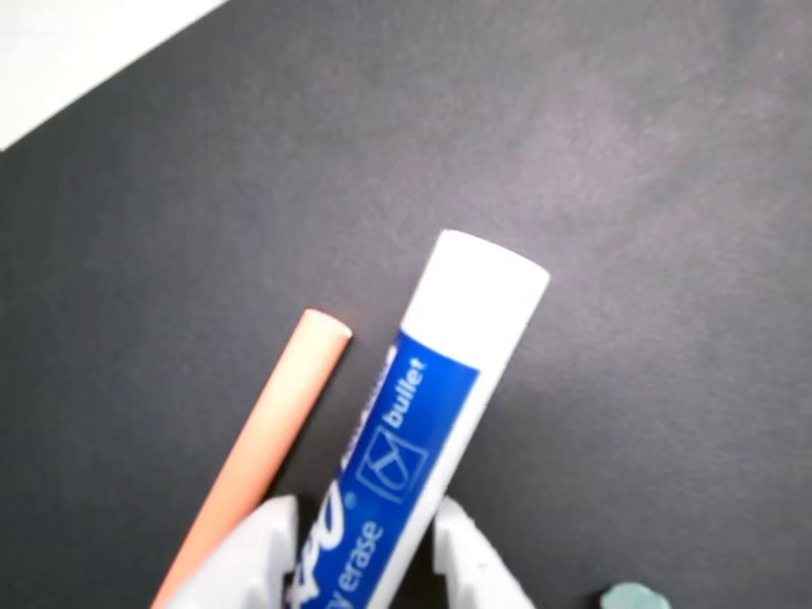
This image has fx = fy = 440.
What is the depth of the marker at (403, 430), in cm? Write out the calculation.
True span ≈ 1.6 cm
Edges: (363, 412), (461, 457)
Apparent span = √((461 - 363)² + (457 - 412)²) = 108 px
Distance = focal length · true span / apparent span = 440 · 1.6 / 108 = 6.5 cm
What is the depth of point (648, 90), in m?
0.071
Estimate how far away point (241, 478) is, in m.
0.085
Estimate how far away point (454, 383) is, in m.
0.061
